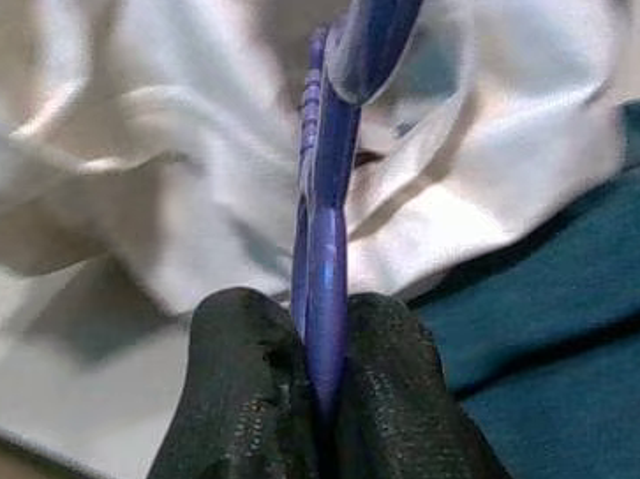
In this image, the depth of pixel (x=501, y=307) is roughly 232 mm.
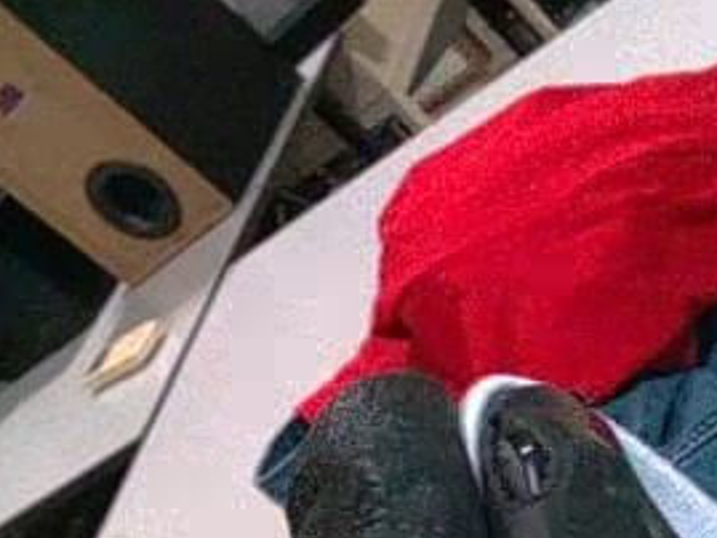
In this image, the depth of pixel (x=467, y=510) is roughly 73 mm.
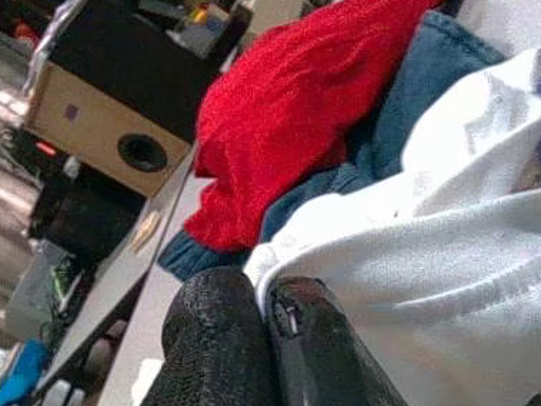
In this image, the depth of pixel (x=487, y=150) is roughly 177 mm.
